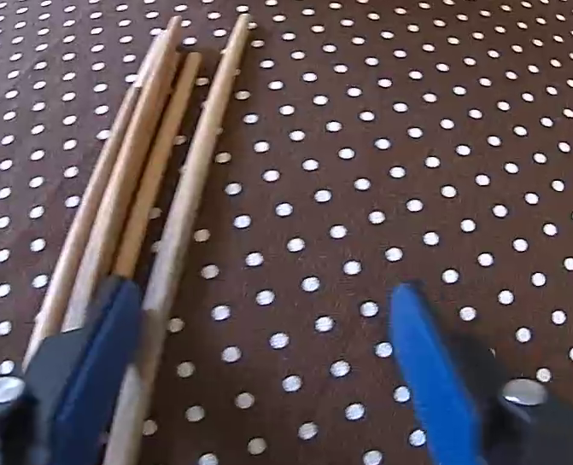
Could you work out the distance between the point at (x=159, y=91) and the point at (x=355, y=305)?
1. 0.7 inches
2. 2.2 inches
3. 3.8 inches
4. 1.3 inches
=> 3
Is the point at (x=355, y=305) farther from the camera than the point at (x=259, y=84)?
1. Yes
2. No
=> 2
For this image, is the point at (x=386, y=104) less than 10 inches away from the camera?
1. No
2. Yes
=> 2
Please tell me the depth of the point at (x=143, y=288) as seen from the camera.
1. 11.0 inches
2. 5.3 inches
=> 2
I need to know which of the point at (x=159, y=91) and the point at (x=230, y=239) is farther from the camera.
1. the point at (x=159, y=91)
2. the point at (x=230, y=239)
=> 1
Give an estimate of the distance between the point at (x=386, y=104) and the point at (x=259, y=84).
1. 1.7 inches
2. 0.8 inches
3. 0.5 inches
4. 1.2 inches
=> 1
